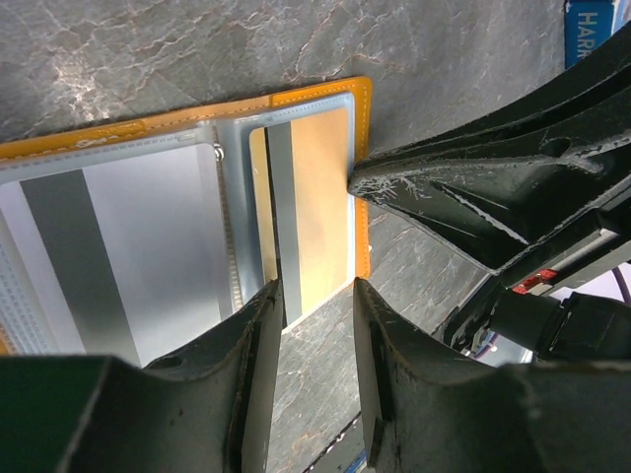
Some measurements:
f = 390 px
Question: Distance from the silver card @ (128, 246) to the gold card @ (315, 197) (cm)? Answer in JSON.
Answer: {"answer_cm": 7.9}

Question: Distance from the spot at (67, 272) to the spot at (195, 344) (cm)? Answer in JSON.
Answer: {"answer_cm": 5.1}

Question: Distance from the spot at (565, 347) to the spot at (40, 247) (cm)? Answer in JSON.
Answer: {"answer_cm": 41.0}

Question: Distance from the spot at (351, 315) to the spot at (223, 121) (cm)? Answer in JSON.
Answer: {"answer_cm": 14.8}

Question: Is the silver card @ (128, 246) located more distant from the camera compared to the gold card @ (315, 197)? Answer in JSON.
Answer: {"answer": false}

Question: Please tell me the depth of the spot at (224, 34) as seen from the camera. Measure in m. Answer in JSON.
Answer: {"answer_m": 0.117}

